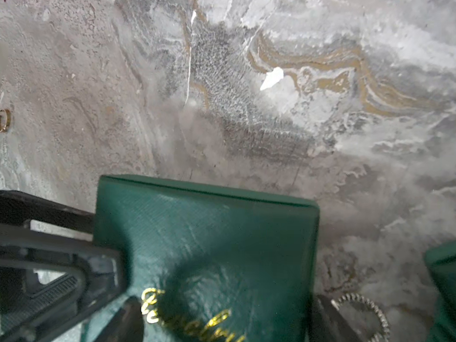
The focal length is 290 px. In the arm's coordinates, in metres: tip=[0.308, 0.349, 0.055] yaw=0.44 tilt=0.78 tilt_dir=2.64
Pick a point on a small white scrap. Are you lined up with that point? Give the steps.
Small white scrap: at (275, 76)
Where the gripper would land, going straight down: (230, 313)
Gap right in the image ≈ 0.003 m
Gap up in the image ≈ 0.087 m
Image right, in the arm's axes = (cos(yaw), sin(yaw)) = (cos(0.44), sin(0.44)) = (0.905, 0.426)
Image up, in the arm's axes = (-sin(yaw), cos(yaw)) = (-0.426, 0.905)
Move = gap right × image right + gap up × image up = 0.003 × (0.905, 0.426) + 0.087 × (-0.426, 0.905) = (-0.034, 0.080) m
Target = tip + move = (0.308, 0.349) + (-0.034, 0.080) = (0.274, 0.429) m
Length of the move = √((-0.034)² + 0.080²) = 0.087 m
Lined up (within 0.02 m)? 0.087 ≥ 0.02, so no
